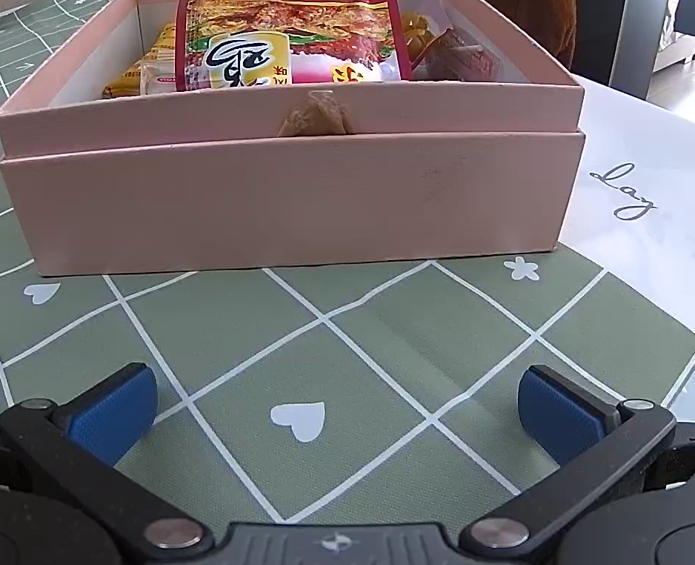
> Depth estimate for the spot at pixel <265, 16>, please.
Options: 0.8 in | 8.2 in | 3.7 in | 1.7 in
8.2 in
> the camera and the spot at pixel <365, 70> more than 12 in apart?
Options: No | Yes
No
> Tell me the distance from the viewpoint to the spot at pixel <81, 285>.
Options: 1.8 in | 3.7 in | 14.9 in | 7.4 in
7.4 in
